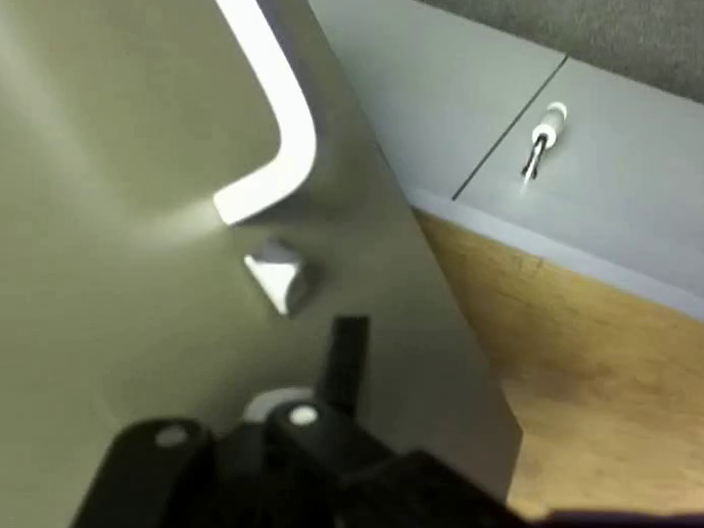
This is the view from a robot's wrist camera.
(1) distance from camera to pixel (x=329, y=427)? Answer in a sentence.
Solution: The depth is 11.4 centimetres.
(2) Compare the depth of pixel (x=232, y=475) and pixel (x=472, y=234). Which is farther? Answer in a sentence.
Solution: That's pixel (x=472, y=234).
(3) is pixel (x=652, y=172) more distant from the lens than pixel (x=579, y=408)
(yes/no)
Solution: Yes.
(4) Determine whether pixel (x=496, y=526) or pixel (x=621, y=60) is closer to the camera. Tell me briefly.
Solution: pixel (x=496, y=526)
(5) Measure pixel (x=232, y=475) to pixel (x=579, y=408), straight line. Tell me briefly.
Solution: Looks like 33.2 centimetres.
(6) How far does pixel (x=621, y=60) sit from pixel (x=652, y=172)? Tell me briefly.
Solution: 62.5 centimetres or so.
